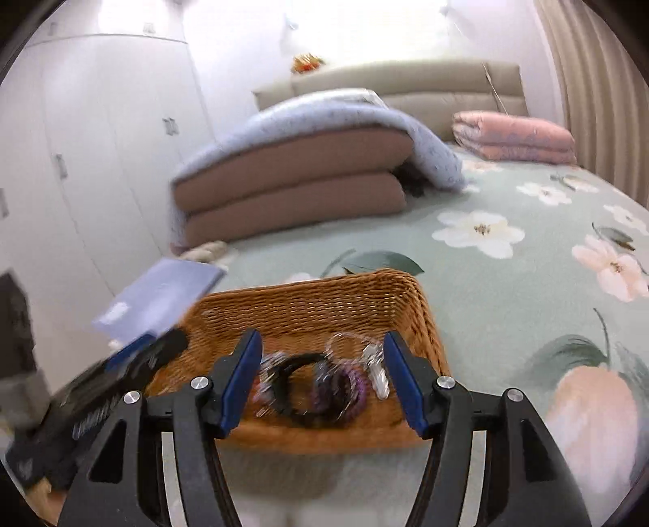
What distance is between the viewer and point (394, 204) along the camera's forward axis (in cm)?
54.2

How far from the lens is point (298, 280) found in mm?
419

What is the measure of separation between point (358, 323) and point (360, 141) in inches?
16.23

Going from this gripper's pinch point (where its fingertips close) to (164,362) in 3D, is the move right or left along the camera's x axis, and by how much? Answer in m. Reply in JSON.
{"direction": "left", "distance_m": 0.107}

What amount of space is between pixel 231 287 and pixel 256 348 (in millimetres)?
369

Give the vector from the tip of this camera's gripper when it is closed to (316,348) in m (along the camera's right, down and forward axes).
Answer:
(-0.008, 0.051, 0.140)

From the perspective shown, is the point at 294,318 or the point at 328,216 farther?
the point at 328,216

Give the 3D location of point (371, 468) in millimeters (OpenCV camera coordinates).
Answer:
(40, 165, 156)

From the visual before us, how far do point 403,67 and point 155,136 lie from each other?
1.593 meters

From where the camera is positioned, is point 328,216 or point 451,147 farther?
point 451,147

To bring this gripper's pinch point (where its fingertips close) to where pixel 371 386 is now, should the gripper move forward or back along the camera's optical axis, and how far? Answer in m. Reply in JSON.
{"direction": "forward", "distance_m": 0.082}

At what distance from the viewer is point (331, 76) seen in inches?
47.56

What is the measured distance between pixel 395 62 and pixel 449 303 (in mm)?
1583

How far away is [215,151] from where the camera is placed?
52.6 cm

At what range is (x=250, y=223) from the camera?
0.601m

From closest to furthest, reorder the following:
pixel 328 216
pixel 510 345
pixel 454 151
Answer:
pixel 510 345 < pixel 328 216 < pixel 454 151

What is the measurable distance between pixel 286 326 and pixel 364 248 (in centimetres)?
22.5

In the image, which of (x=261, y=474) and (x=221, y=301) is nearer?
(x=261, y=474)

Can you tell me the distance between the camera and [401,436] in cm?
12.5

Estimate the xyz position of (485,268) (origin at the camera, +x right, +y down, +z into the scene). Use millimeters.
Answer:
(246, -2, 322)

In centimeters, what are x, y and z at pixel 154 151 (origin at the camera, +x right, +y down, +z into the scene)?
(-103.0, -72.8, 113.4)

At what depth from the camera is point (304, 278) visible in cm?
42.0

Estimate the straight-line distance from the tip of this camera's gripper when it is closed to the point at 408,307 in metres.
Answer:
0.137

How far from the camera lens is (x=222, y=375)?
8.4 cm

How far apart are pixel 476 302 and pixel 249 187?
21.00 inches

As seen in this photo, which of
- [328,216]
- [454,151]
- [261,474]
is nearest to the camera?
[261,474]

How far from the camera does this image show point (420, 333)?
0.650ft
